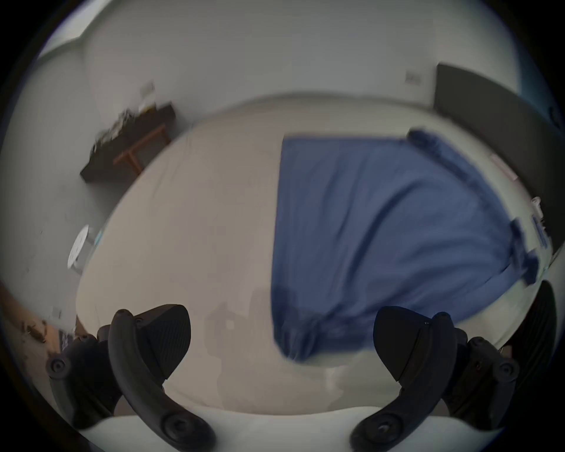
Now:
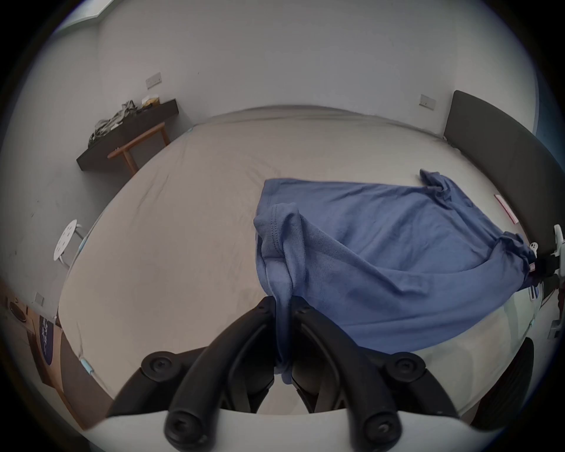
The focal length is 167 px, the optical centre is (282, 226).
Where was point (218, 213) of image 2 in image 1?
[233, 175]
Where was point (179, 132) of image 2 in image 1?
[178, 132]
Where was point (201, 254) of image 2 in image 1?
[221, 206]
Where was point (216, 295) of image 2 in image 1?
[240, 233]
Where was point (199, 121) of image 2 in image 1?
[196, 119]
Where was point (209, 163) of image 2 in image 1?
[216, 145]
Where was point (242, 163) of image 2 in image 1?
[247, 139]
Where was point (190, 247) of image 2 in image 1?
[210, 203]
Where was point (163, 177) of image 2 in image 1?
[173, 163]
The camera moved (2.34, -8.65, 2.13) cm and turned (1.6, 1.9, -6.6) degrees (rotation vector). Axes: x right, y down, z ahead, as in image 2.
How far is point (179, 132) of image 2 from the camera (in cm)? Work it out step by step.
Match in image 1: (178, 132)
Lens distortion: too large to triangulate
Depth by eye: about 114.2 cm
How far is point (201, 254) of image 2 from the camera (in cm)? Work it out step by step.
Match in image 1: (221, 206)
Lens distortion: too large to triangulate
Depth by eye: about 25.3 cm
